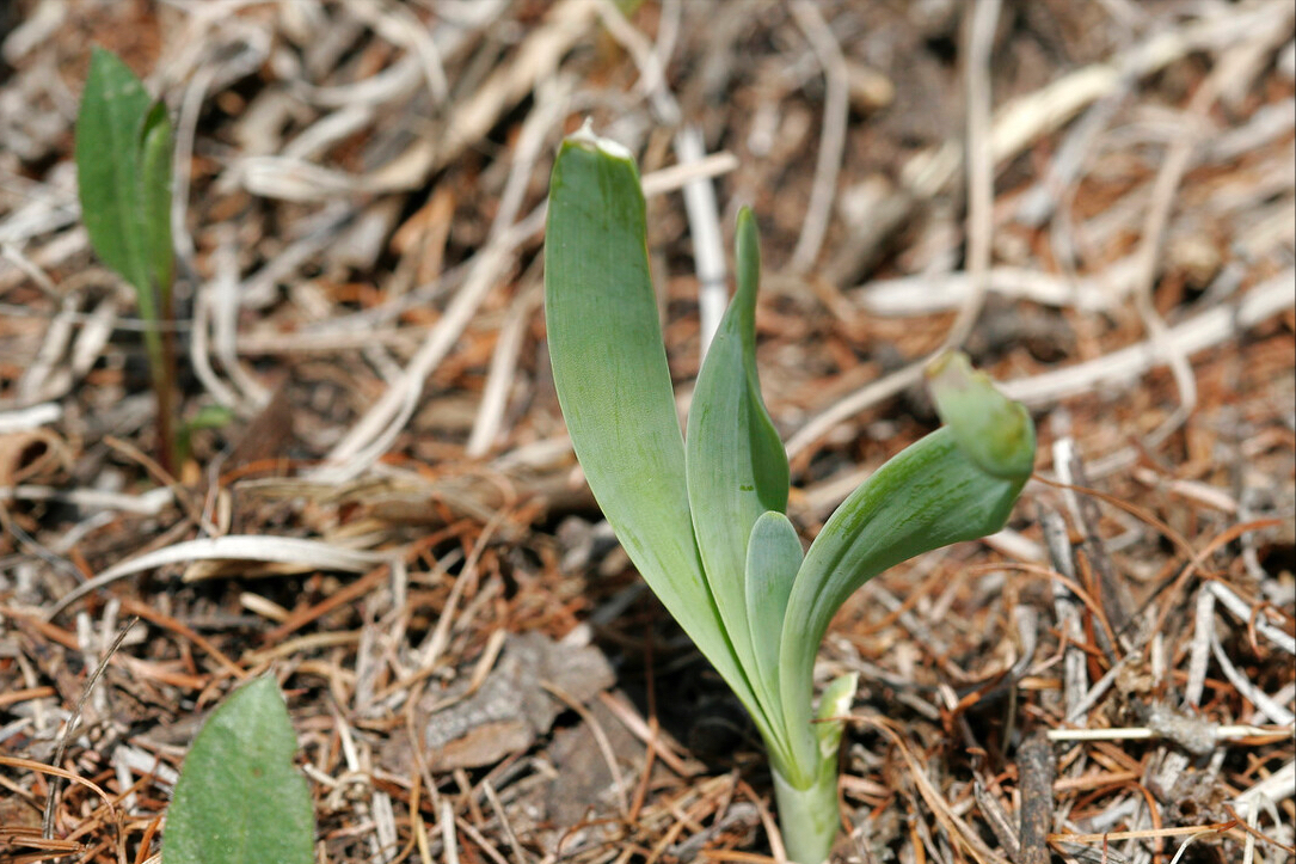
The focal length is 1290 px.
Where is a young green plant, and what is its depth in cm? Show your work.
Location: (134, 208)
Endpoints: (106, 51), (172, 469)
Size in the image = sqrt((172 - 106)^2 + (469 - 51)^2) = 423 px
Physical size ≈ 7.5 cm
Depth = focal length * physical size / size in the image = 1290 * 7.5 / 423 = 22.9 cm
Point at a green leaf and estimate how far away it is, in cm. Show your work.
Location: (622, 384)
Endpoints: (565, 140), (757, 722)
Size in the image = sqrt((757 - 565)^2 + (722 - 140)^2) = 613 px
Physical size ≈ 8.2 cm
Depth = focal length * physical size / size in the image = 1290 * 8.2 / 613 = 17.3 cm
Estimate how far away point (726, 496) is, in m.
0.175
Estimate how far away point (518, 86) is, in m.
0.320
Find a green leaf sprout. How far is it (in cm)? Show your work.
Location: (742, 475)
Endpoints: (554, 164), (835, 833)
Size in the image = sqrt((835 - 554)^2 + (833 - 164)^2) = 726 px
Physical size ≈ 9.7 cm
Depth = focal length * physical size / size in the image = 1290 * 9.7 / 726 = 17.2 cm
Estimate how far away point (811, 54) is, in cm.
33.8
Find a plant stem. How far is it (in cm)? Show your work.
Location: (164, 385)
Endpoints: (159, 310), (169, 473)
Size in the image = sqrt((169 - 159)^2 + (473 - 310)^2) = 163 px
Physical size ≈ 3.1 cm
Depth = focal length * physical size / size in the image = 1290 * 3.1 / 163 = 24.5 cm
